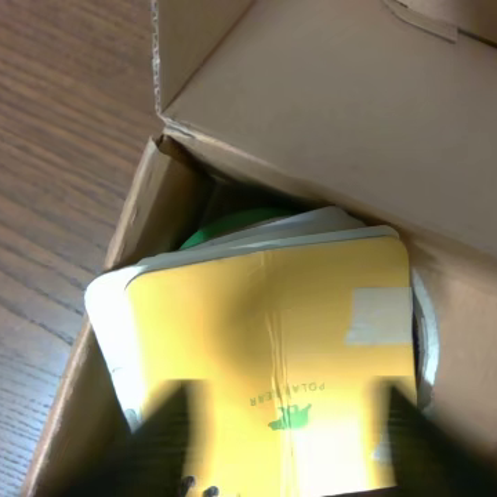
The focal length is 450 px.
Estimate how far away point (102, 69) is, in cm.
21.2
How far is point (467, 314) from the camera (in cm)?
22.4
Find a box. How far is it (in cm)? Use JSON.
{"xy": [356, 104], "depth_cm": 15.3}
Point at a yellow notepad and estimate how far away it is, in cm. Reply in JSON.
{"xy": [278, 323], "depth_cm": 11.7}
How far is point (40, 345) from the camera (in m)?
0.218
